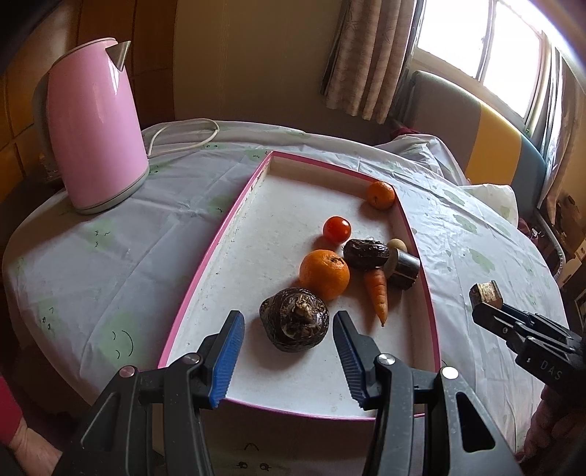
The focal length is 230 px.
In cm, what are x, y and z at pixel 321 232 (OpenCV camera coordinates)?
(3.6, -2.5, 24.0)

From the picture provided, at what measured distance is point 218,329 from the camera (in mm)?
153

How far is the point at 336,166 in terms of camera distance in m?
0.30

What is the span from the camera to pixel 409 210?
31.8cm

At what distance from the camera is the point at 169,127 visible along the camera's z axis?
41.3 cm

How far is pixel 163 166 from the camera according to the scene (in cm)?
31.1

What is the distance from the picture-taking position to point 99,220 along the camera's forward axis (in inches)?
8.53

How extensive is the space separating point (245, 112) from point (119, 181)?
1237 millimetres

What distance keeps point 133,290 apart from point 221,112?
4.769 ft

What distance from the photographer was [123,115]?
0.19m

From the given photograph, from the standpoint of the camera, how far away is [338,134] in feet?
3.67

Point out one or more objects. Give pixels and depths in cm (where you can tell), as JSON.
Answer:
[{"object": "dark cut chunk", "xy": [402, 269], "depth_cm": 18.2}, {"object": "tomato", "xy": [337, 229], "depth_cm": 21.7}, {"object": "pink-rimmed tray", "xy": [215, 241], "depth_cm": 17.2}, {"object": "pink kettle", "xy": [93, 128]}, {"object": "carrot", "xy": [379, 292], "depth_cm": 18.0}, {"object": "dark brown knobbly root", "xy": [295, 324], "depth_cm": 14.1}]

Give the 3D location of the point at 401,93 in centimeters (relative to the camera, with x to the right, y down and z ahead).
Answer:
(58.3, -83.6, 82.3)

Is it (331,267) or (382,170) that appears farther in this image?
(382,170)

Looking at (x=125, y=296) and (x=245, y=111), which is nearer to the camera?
(x=125, y=296)

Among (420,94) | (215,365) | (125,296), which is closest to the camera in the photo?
(215,365)

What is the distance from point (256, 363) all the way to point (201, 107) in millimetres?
1613

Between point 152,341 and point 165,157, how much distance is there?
322 mm
